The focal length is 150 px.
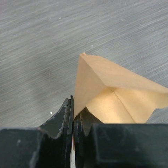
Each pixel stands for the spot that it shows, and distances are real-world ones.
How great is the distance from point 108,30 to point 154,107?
0.231m

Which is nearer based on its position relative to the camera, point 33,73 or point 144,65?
point 33,73

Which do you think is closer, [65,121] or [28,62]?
[65,121]

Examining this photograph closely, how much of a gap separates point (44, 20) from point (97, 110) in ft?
0.821

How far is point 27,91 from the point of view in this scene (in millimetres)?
317

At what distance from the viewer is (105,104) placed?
0.542ft

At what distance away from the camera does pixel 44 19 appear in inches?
12.63

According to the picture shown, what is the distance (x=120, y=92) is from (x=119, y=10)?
259 mm

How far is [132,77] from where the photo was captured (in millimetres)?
163

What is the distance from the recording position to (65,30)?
1.083 ft

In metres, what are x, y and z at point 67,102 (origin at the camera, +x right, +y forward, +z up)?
(-0.014, 0.128, -0.016)

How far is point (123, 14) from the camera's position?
1.164 ft

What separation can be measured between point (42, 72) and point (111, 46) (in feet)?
0.549

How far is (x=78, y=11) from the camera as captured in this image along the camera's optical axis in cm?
33.5

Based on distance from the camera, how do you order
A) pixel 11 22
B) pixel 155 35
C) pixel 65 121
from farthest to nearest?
pixel 155 35
pixel 11 22
pixel 65 121

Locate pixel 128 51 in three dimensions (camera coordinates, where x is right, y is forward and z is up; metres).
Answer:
(0.103, 0.359, 0.076)

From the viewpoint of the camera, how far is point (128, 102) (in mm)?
173
